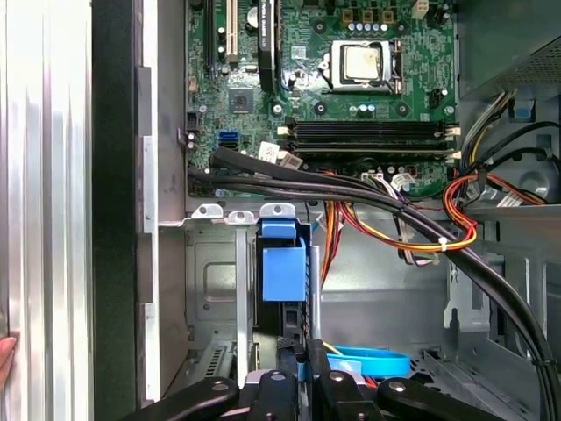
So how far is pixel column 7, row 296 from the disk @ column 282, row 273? About 303 mm
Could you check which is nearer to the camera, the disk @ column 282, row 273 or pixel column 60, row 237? The disk @ column 282, row 273
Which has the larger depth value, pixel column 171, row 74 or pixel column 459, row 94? Pixel column 459, row 94
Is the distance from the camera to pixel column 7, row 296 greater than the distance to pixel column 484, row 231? Yes
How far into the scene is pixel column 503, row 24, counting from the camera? About 263 mm
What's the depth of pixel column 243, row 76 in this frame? About 308 mm
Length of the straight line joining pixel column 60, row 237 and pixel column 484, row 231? About 372 mm
